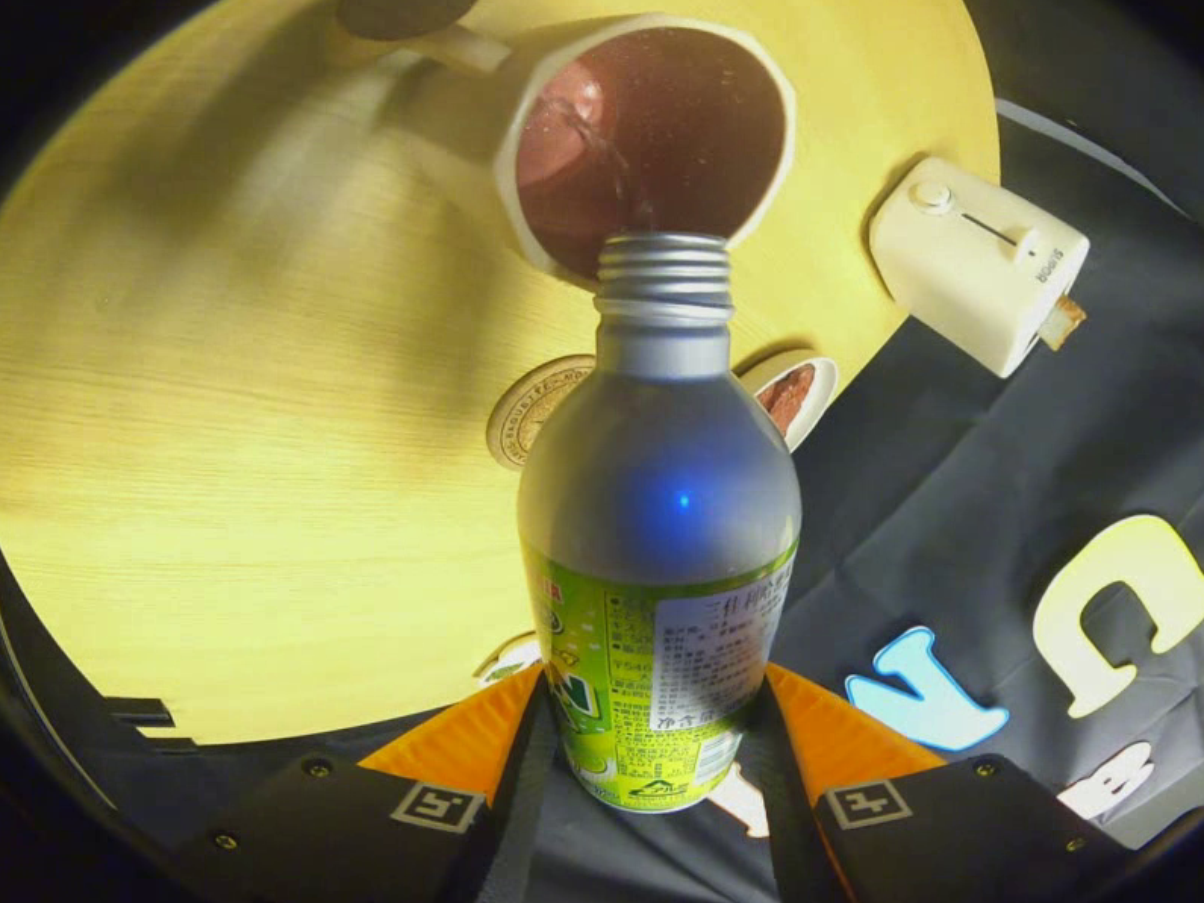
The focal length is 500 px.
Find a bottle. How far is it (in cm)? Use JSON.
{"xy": [658, 482], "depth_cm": 8.2}
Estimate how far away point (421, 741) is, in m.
0.091
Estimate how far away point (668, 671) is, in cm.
9.6
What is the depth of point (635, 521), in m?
0.082
